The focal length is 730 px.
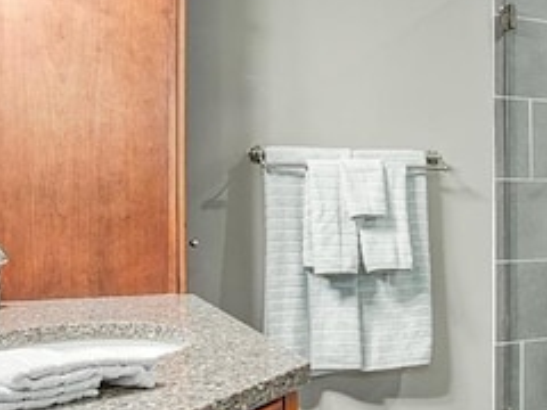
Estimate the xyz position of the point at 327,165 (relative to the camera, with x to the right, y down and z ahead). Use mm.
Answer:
(175, -122, 2257)

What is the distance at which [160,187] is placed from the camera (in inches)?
73.5

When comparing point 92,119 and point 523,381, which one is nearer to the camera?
point 92,119

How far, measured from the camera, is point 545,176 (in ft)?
7.83

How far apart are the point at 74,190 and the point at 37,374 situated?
961 mm

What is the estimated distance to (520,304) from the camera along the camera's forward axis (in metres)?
2.48

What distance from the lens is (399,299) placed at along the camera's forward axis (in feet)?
7.60

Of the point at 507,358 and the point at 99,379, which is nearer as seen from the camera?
the point at 99,379

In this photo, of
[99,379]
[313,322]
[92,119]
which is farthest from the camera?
[313,322]

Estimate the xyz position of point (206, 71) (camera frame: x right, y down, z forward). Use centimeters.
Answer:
(-18, -40, 228)

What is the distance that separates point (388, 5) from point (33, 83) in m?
1.17

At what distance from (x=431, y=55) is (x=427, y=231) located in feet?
2.01

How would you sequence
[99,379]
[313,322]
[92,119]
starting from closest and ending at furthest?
[99,379], [92,119], [313,322]

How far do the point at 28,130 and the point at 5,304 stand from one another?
391 mm

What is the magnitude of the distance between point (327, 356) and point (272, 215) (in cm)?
46

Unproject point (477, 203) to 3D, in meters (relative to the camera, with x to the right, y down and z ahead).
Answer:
(0.73, -0.01, 2.51)

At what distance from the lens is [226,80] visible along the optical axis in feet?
7.53

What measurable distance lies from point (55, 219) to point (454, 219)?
1.31 m

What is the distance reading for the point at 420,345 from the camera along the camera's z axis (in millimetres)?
2313

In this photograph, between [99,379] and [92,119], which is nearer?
[99,379]

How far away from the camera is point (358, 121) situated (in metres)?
2.40

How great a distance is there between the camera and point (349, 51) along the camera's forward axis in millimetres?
2395

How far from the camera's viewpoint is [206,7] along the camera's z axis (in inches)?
90.1
